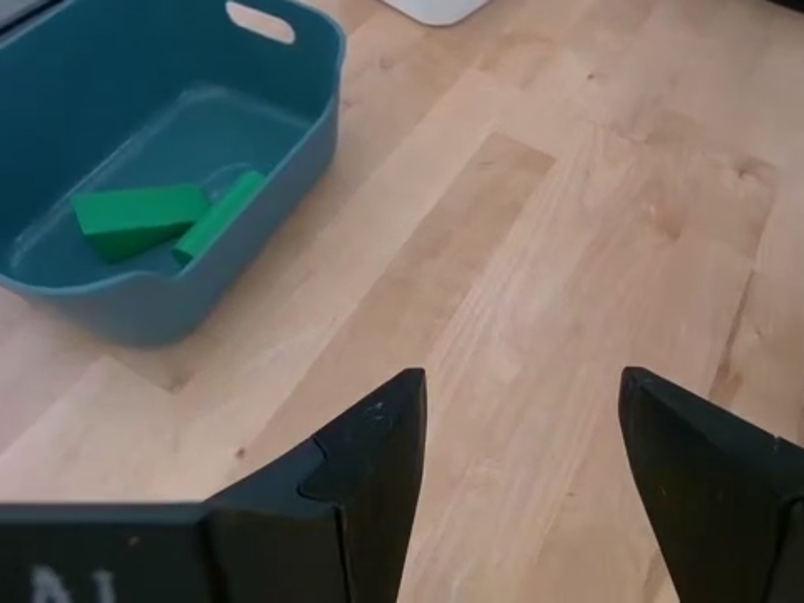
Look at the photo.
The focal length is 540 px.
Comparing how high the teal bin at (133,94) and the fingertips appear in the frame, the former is higher.
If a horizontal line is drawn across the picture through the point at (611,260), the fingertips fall below it.
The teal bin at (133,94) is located 33.7 centimeters from the end effector's fingertips.
